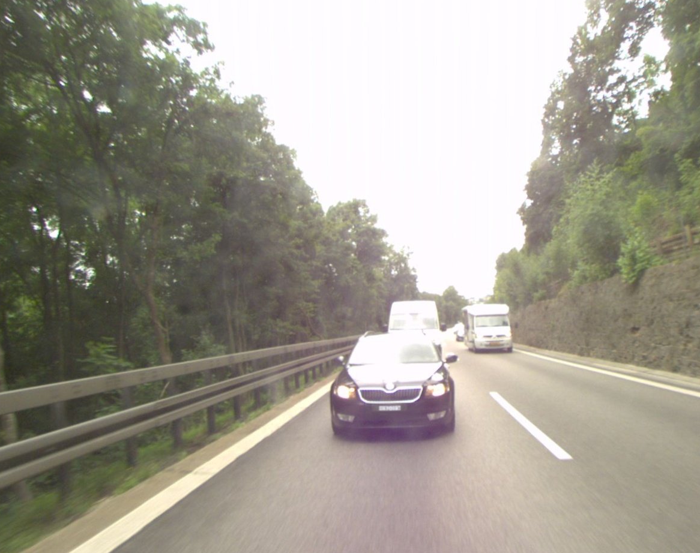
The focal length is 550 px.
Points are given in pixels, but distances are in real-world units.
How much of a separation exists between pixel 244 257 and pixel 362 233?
26263 mm

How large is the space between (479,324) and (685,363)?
18.4 m

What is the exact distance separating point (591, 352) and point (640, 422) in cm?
1273

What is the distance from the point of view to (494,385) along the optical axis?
13706 millimetres

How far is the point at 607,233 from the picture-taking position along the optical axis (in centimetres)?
1951

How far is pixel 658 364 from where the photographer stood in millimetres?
14065

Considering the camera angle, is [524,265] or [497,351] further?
[524,265]

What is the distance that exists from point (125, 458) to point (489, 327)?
82.1ft

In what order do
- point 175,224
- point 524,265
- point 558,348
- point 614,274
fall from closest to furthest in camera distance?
point 614,274, point 175,224, point 558,348, point 524,265

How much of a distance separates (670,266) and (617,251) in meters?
4.76

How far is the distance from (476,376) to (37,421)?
1287cm

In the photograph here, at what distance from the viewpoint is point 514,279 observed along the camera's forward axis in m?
40.3

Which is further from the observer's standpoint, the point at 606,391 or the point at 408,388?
the point at 606,391

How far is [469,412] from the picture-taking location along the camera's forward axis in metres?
9.79

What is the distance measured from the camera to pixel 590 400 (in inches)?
405

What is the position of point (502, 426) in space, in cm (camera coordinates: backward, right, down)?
(-828, 245, 238)

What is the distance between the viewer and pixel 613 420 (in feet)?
27.1

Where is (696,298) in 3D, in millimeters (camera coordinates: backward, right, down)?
(-12971, 8828, 536)

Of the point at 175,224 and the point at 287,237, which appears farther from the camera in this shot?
the point at 287,237

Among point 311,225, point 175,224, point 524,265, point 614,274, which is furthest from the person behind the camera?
point 524,265

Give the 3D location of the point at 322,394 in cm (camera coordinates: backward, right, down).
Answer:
(-1350, -60, 297)

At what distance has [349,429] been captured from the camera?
7.25 m

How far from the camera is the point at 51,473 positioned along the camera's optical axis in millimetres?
5033
